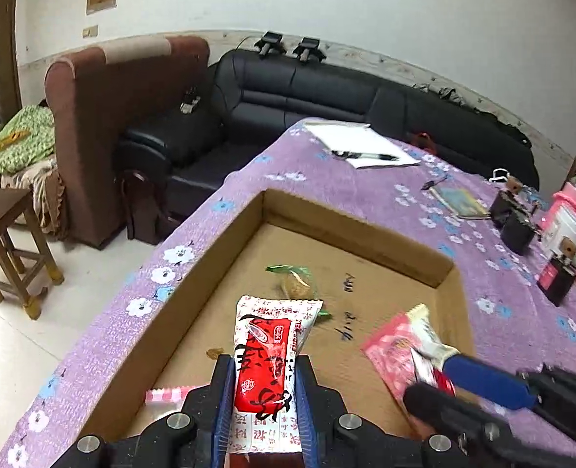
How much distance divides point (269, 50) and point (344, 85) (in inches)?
17.36

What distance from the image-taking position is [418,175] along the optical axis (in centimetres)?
52.2

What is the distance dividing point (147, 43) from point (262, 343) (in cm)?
142.6

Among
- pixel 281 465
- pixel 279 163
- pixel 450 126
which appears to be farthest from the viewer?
pixel 450 126

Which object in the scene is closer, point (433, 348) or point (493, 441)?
point (493, 441)

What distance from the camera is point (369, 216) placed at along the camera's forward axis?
356 millimetres

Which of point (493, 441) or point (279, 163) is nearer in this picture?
point (493, 441)

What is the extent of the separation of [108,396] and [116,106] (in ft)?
4.043

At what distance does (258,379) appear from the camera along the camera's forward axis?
0.101 m

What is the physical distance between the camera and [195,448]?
0.200ft

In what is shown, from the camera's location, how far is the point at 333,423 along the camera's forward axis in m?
0.072

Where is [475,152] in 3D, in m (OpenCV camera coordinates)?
(0.961, -0.458, 1.289)

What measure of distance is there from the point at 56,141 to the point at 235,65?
0.917m

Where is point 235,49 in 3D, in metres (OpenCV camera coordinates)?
(-0.254, -1.024, 1.398)

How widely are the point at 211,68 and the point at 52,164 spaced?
940 mm

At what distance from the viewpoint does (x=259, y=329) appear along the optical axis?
0.385 ft

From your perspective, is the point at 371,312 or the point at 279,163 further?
the point at 279,163

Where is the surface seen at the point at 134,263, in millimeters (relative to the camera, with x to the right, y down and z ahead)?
(-687, 117, 1217)

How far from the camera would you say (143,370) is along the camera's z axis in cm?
14.1

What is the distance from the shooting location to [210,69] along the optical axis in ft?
4.637

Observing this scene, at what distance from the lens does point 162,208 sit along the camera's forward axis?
47.51 inches

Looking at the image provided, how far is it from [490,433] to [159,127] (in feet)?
4.333

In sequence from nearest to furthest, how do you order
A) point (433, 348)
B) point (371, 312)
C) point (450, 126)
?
1. point (433, 348)
2. point (371, 312)
3. point (450, 126)
